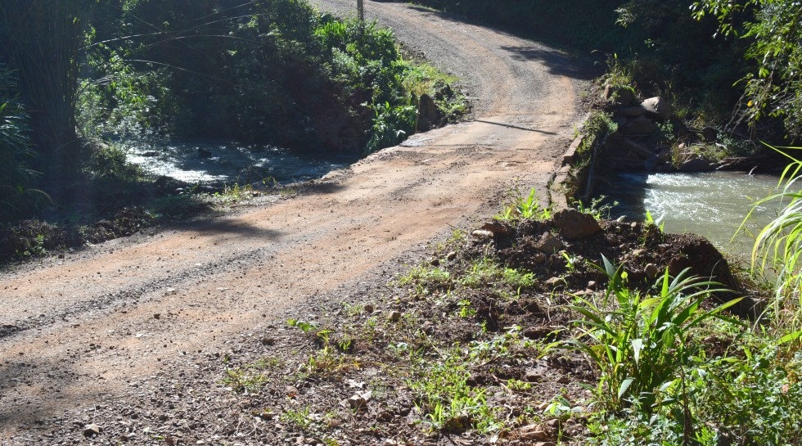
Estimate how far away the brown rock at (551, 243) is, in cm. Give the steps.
Opposite edges: (536, 244), (564, 244)
Real size ~ 25.5 cm
Apparent size = 564 - 536 = 28 px
Focal length ~ 740 px
Distance from the camera = focal length * real size / apparent size = 740 * 25.5 / 28 = 673.9 cm
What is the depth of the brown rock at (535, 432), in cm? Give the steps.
Opposite edges: (518, 433), (548, 433)
Real size ~ 16.7 cm
Apparent size = 548 - 518 = 30 px
Distance from the camera = focal length * real size / apparent size = 740 * 16.7 / 30 = 411.9 cm
